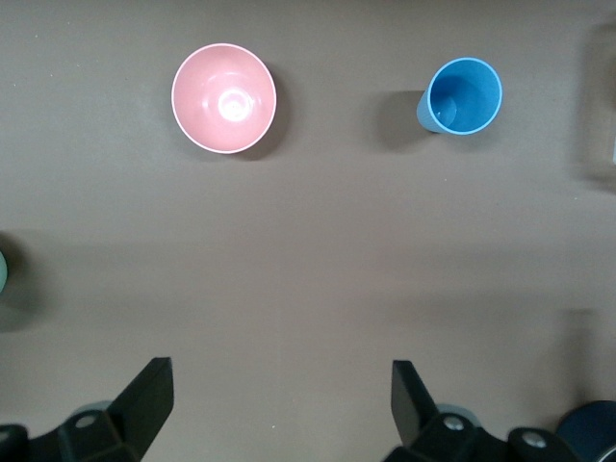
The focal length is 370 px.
Find the pink bowl. Give the pixel, then the depth in cm. Write "absent" for anything that's not in the picture. [223, 96], 51.6 cm
Taking depth into account, what's the distance between the point at [193, 168] and the point at [347, 272], in cm? Use a full sentence. The estimated distance from the point at [347, 272] to the point at [193, 168] is 27.3 cm.
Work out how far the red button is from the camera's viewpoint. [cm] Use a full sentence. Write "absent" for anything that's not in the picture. absent
